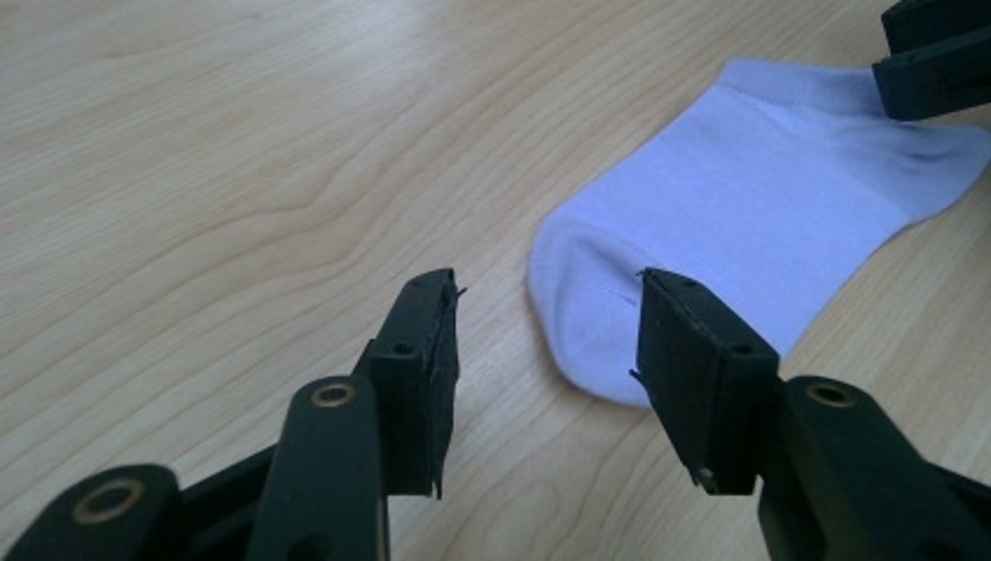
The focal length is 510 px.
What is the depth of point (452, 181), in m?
0.178
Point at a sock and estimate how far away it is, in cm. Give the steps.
Pixel: (781, 178)
Edges: (670, 127), (821, 306)
Size in pixels = √((821 - 670)² + (306 - 127)²) = 234 px
Actual size ≈ 8.1 cm
Depth = focal length · actual size / size in pixels = 510 · 8.1 / 234 = 17.7 cm
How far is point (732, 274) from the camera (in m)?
0.164
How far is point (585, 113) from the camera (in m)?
0.196
